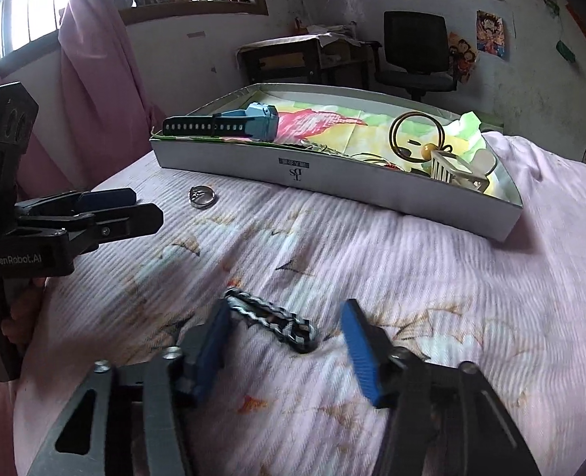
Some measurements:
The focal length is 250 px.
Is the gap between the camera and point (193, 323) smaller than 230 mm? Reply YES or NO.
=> YES.
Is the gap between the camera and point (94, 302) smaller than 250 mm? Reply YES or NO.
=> YES.
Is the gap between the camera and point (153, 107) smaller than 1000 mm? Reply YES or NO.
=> YES.
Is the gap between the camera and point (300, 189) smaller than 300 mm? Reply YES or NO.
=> YES.
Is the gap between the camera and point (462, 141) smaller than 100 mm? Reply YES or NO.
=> NO.
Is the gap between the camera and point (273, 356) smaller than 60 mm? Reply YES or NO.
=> NO.
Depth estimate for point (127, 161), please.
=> Approx. 550 mm.
